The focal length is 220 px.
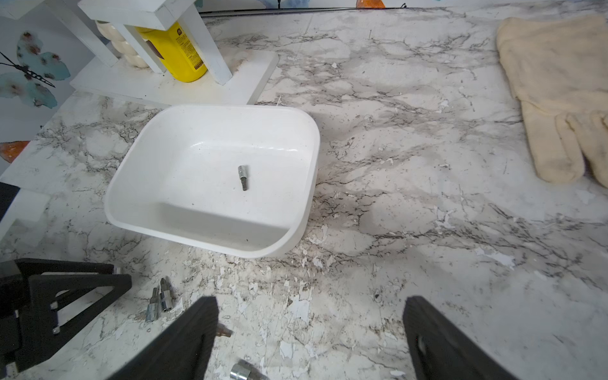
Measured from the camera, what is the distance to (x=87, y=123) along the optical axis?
0.430 m

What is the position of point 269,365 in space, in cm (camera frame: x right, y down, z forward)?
(-3.4, 15.8, 21.2)

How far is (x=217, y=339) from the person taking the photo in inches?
9.04

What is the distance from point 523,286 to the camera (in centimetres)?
19.8

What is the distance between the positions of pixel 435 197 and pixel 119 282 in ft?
1.150

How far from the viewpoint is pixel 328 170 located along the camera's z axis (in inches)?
11.14

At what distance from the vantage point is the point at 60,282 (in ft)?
0.596

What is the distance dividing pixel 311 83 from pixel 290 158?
140mm

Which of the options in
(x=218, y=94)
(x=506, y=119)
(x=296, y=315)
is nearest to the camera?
(x=296, y=315)

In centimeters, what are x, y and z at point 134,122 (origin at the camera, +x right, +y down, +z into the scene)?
(-31.6, -11.7, 40.2)

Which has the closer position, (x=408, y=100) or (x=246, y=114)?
(x=246, y=114)

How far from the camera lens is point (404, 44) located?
13.79 inches

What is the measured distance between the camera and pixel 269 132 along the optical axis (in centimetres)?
29.0

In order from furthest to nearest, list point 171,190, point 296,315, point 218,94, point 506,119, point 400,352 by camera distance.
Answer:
point 218,94
point 171,190
point 506,119
point 296,315
point 400,352

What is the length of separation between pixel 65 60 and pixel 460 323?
34.26 inches

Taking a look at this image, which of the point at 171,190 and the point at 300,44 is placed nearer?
the point at 171,190

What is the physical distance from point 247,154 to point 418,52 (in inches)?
11.98

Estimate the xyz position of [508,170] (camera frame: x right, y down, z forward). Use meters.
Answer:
(0.228, -0.021, 0.241)

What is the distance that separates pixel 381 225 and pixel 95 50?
62.7 centimetres

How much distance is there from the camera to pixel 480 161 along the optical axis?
0.250 metres

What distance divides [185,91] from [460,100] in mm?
433

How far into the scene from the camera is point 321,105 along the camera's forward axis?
13.05 inches
